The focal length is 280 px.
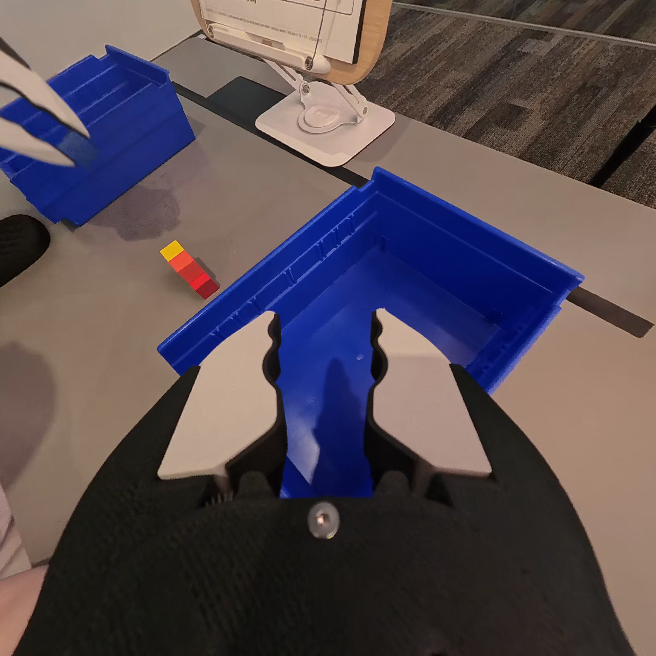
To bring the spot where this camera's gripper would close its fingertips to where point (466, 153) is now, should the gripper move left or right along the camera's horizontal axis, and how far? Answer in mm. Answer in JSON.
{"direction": "right", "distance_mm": 213}

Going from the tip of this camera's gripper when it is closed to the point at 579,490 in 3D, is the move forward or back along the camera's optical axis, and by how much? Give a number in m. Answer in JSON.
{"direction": "forward", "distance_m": 0.095}

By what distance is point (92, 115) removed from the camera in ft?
1.76

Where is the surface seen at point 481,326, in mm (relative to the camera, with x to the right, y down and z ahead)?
(171, -1, 308)

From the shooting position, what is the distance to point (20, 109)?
468 mm

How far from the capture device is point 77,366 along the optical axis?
36.0 centimetres

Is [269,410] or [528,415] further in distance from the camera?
[528,415]

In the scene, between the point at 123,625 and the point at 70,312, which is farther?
the point at 70,312

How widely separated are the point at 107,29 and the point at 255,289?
3132 mm

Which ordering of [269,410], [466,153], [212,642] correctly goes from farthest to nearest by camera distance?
[466,153]
[269,410]
[212,642]

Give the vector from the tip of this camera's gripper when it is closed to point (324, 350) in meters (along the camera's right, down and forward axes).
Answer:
(-0.003, 0.032, 0.177)

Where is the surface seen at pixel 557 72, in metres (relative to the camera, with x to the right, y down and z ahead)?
(1.315, -1.466, 1.579)

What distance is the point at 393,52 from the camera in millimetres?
1906

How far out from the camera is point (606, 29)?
168.0cm

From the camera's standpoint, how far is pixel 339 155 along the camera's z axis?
451 millimetres

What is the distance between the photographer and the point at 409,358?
96 mm

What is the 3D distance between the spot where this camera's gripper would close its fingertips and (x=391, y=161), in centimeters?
40.2

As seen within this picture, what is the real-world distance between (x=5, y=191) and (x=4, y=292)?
26.8 centimetres

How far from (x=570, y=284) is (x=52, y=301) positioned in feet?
2.07

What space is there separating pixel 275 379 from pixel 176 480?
5.0 cm

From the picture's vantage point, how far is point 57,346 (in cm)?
37.7

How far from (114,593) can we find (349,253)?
33.2 centimetres

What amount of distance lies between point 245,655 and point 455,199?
1.505 feet

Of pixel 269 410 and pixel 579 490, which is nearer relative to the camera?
pixel 269 410

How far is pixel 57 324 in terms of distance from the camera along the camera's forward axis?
15.47 inches

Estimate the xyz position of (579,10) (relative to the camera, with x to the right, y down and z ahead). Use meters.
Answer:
(1.655, -2.088, 1.808)

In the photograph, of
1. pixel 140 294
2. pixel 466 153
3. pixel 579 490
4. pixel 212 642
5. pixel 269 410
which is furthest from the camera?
pixel 466 153
